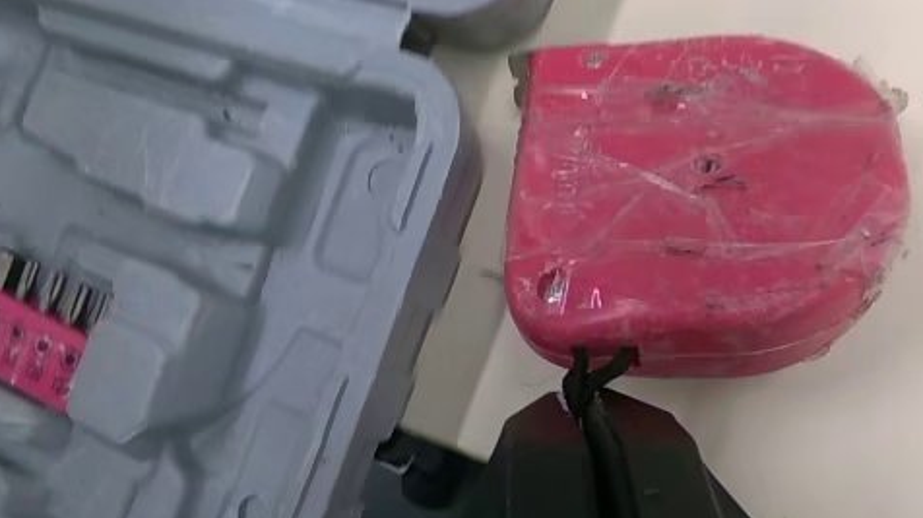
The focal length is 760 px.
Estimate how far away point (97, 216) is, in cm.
16.8
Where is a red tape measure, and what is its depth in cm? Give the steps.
Position in the image: (702, 194)
Endpoints: (509, 206), (908, 206)
Span in the image = 908 - 509 = 399 px
Actual span ≈ 5.5 cm
Depth = focal length * actual span / span in the image = 760 * 5.5 / 399 = 10.5 cm
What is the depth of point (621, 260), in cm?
10.3
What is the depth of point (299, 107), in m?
0.15
